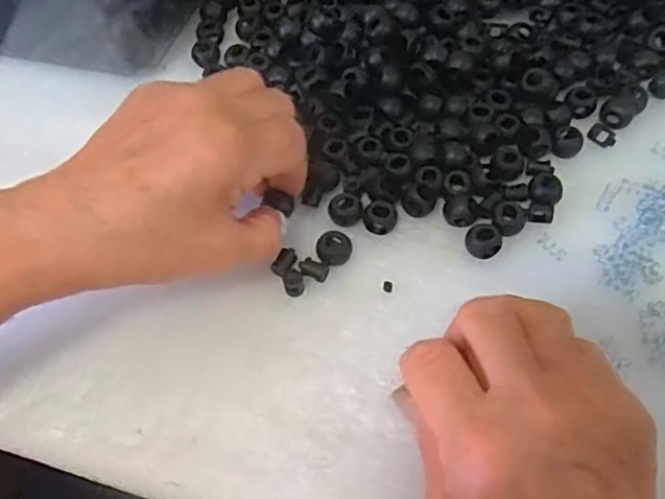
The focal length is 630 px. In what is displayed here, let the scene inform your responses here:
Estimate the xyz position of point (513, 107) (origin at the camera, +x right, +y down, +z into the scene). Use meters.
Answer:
(0.101, -0.080, 0.353)

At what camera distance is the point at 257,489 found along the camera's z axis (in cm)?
26.6

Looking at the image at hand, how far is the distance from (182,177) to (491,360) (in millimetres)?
134

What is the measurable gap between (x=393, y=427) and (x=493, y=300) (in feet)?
0.25

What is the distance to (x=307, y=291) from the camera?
312 mm

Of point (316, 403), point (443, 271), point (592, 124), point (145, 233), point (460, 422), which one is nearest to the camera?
point (460, 422)

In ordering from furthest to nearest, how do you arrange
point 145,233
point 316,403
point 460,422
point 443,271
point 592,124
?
point 592,124 > point 443,271 > point 316,403 > point 145,233 > point 460,422

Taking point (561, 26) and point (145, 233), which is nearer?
point (145, 233)

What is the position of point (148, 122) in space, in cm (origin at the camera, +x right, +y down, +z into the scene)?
(-7.3, -5.1, 25.1)

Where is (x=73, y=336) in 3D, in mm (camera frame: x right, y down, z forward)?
(-126, 42, 307)

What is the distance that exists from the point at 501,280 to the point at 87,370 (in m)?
0.20

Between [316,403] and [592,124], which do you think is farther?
[592,124]

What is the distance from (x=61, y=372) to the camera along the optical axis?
29.8 centimetres

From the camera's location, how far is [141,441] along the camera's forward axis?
282 millimetres

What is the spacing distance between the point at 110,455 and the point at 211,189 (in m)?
0.13

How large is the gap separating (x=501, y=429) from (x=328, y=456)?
95mm

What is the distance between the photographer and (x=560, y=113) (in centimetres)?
34.9

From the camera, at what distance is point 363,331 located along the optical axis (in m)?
0.30

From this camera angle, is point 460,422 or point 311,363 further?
point 311,363

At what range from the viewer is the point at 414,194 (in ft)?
1.05

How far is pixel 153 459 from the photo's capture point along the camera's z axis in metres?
0.28

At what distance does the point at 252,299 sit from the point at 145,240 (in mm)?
80

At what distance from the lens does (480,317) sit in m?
0.24
